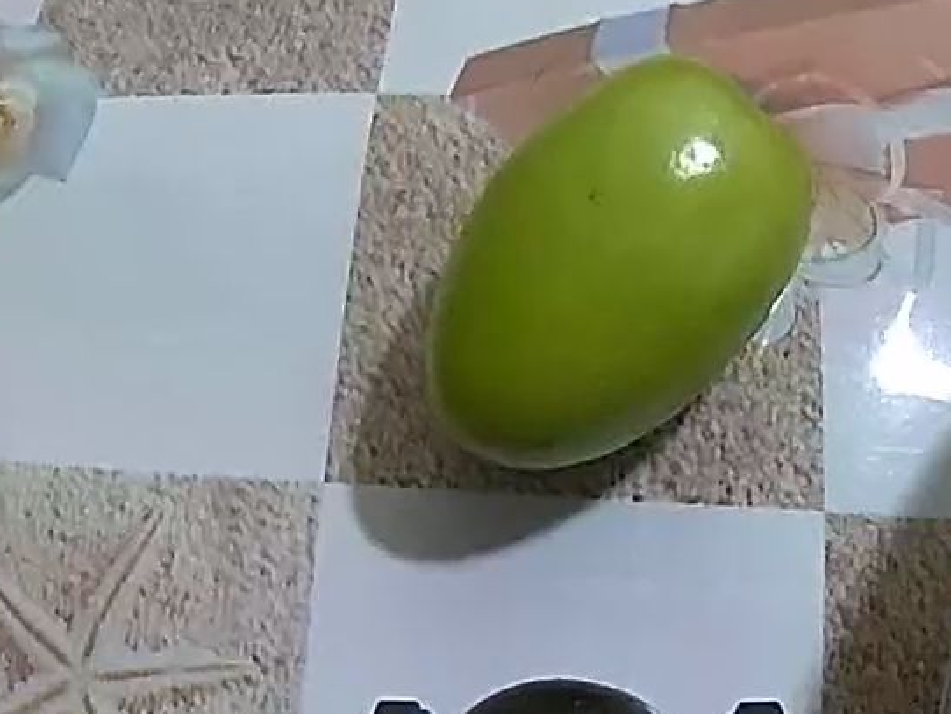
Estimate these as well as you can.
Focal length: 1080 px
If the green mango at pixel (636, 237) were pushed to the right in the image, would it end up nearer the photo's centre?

no

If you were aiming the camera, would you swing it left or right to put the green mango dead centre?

right

